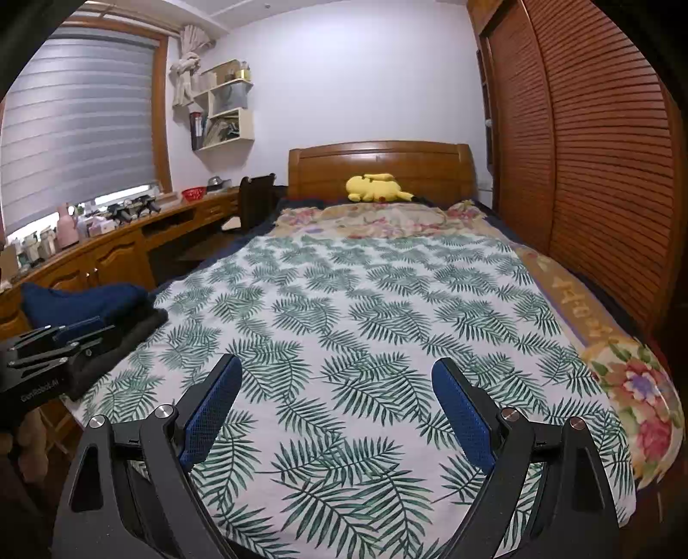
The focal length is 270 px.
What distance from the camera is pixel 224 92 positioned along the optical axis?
1.667 metres

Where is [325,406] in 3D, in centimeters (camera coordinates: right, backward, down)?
(-1.7, -37.4, 18.4)

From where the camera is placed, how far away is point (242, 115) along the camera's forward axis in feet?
5.777

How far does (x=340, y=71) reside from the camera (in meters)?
1.636

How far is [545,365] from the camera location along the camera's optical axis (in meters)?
0.361

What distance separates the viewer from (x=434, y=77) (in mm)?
1512

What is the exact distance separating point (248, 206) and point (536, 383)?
157.6cm

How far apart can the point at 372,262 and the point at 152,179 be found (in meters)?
1.861

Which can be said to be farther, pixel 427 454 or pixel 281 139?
pixel 281 139

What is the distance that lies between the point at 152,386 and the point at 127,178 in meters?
1.795

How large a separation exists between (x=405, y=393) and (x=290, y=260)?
70.5 cm

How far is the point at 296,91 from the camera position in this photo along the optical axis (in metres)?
1.763

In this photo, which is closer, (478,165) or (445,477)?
(445,477)

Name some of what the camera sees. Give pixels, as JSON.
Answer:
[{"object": "floral blanket", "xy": [637, 387]}, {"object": "wooden desk", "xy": [108, 253]}]

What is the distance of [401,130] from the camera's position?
1.779 m

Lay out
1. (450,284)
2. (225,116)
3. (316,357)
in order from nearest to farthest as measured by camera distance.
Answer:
1. (316,357)
2. (450,284)
3. (225,116)

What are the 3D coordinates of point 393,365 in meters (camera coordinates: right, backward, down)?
(0.102, -0.449, 0.143)

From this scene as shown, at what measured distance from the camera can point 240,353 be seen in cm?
50.2
